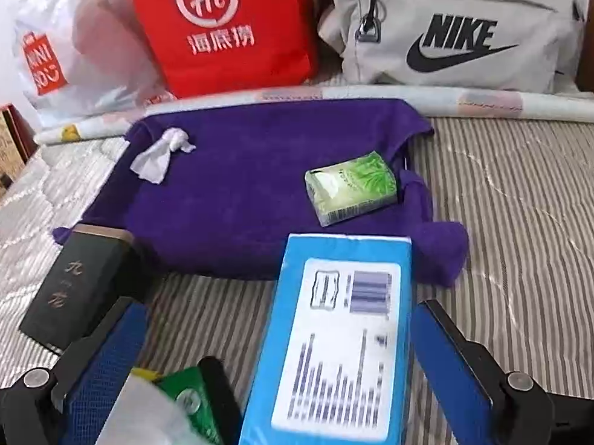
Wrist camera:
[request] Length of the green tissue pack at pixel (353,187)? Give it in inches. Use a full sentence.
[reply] In real life, the green tissue pack at pixel (353,187) is about 3.2 inches long.
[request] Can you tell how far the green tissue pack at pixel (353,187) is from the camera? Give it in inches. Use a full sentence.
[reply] From the viewpoint of this photo, the green tissue pack at pixel (353,187) is 12.9 inches away.
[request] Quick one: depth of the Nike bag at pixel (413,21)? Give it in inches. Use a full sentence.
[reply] In this image, the depth of the Nike bag at pixel (413,21) is roughly 14.9 inches.
